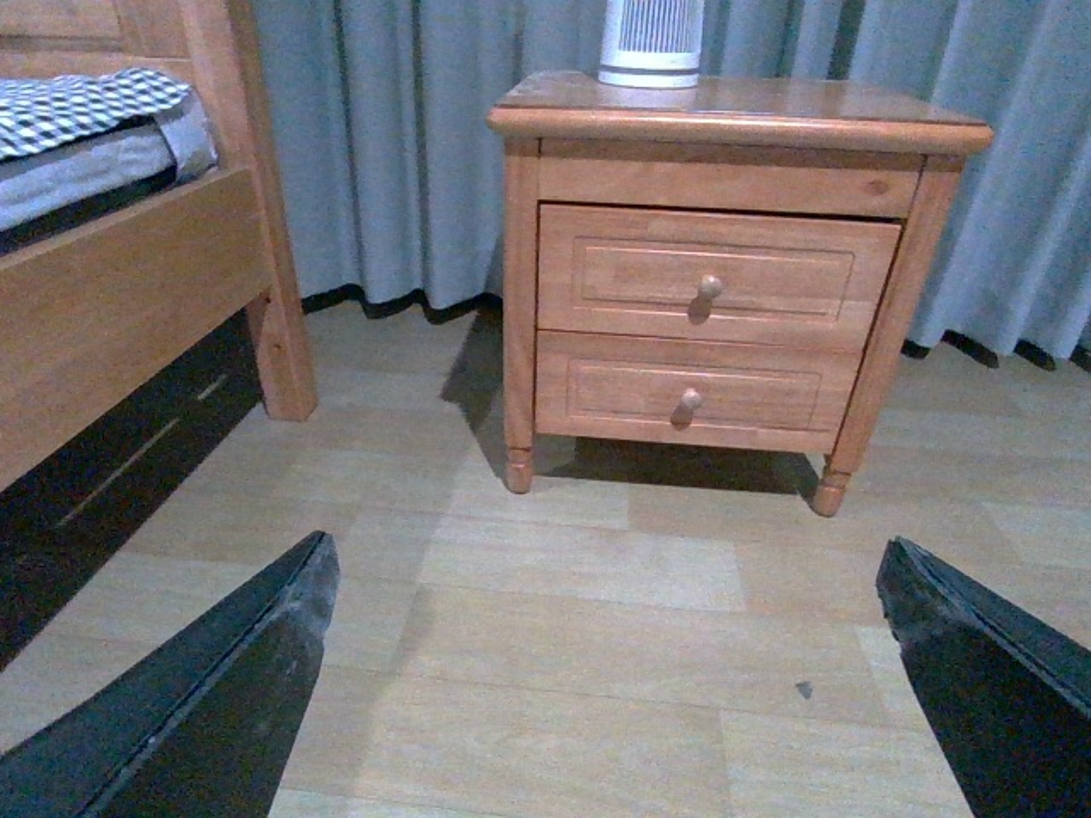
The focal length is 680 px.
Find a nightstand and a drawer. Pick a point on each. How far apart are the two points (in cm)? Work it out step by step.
Nightstand: pixel (721, 239), depth ≈ 69.7 cm
Drawer: pixel (626, 271), depth ≈ 72.3 cm
Difference in the image plane ≈ 9.9 cm
Depth difference = 72.3 - 69.7 = 2.6 cm
Distance = sqrt(difference in the image plane^2 + depth difference^2) = sqrt(9.9^2 + 2.6^2) = 10.2 cm
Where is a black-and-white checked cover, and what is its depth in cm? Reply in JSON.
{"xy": [46, 115], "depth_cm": 59.9}
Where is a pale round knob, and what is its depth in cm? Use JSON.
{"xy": [710, 288], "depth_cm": 71.6}
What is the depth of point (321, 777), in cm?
57.8
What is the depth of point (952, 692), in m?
0.09
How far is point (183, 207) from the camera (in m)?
0.69
